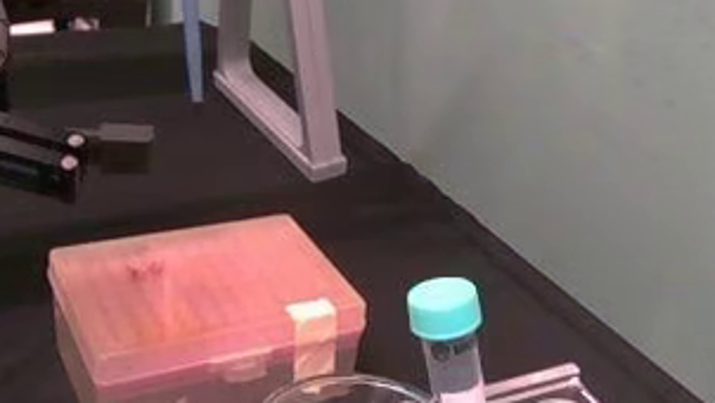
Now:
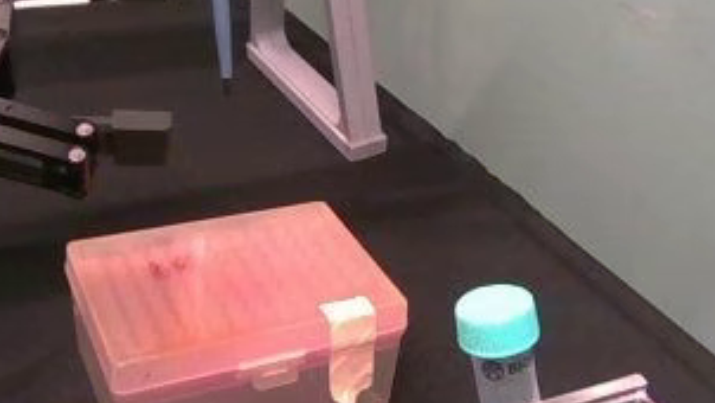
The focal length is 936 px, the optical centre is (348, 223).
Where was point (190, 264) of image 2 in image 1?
[165, 269]
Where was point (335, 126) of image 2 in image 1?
[297, 149]
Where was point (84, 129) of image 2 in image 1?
[74, 140]
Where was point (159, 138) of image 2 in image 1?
[142, 150]
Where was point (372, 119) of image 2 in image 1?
[333, 143]
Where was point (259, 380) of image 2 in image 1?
[229, 373]
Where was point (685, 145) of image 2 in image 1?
[627, 172]
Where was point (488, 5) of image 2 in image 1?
[443, 39]
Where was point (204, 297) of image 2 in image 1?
[179, 299]
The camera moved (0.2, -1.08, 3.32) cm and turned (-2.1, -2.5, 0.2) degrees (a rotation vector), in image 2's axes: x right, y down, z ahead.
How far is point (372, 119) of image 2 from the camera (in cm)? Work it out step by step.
In image 1: (333, 143)
Lens distortion: small
With the camera's turn undone = (333, 143) rotated by (2.1, 2.5, -0.2) degrees = (374, 108)
Parallax in y = 108 - 119 = -11 px
Pixels from centre = 108 - 223 = -115 px
Depth = (focal length · move down - pixels from centre · move ahead) / parallax = (936 · (-1.08) - (-115) · 3.32) / (-11) = (-1010.88 - (-381.8)) / (-11) = -629.08 / (-11) = 57.2 cm
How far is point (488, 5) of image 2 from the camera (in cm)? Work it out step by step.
In image 1: (443, 39)
Lens distortion: small
With the camera's turn undone = (443, 39) rotated by (2.1, 2.5, -0.2) degrees = (485, 2)
Parallax in x = 485 - 488 = -3 px, too small to triangulate
Depth ≈ 95.9 cm
